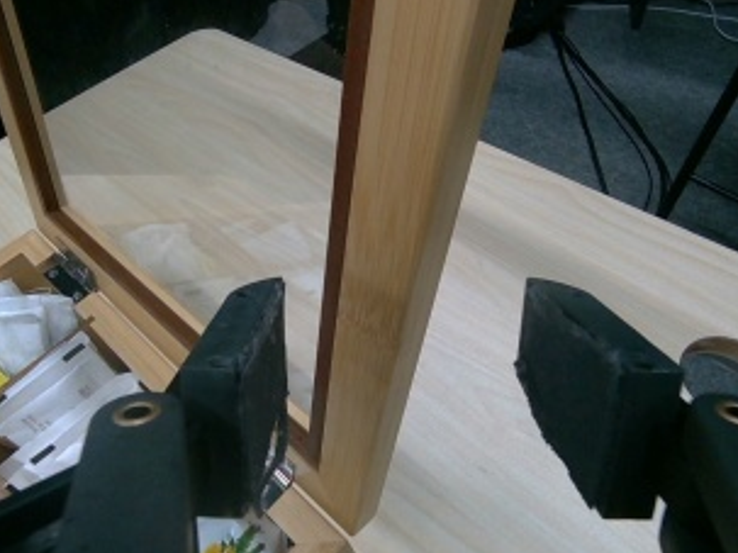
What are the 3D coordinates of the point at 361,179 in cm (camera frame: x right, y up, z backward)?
(-0.1, 1.8, -10.0)

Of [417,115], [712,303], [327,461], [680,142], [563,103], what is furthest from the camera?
[563,103]

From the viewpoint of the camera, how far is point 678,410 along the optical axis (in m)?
0.070

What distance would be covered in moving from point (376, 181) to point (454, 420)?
7.86 inches

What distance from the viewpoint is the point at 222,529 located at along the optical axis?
0.623 ft

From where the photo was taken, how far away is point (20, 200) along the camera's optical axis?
0.402 meters

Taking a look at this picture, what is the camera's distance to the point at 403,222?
9.9 cm

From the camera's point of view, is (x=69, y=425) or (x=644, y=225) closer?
(x=69, y=425)

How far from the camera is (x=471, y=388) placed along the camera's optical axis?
28.0cm

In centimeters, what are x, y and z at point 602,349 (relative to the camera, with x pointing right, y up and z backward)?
(3.3, -1.0, -7.4)

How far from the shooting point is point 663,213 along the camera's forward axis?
1.039m

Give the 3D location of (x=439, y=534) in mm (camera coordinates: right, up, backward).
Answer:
(32, -117, -238)

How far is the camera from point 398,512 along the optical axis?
0.803 ft

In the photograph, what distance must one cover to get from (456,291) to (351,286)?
21.0 centimetres

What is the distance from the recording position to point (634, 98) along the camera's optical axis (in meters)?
1.426

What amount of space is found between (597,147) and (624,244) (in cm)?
111.2

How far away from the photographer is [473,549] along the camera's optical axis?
0.233 m

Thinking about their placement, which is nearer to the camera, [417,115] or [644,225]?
[417,115]

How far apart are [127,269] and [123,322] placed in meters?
0.024

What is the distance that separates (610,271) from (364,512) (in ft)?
0.735

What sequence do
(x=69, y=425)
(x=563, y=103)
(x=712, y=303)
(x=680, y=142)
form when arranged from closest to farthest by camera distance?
1. (x=69, y=425)
2. (x=712, y=303)
3. (x=680, y=142)
4. (x=563, y=103)

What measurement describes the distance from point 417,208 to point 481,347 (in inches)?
8.38
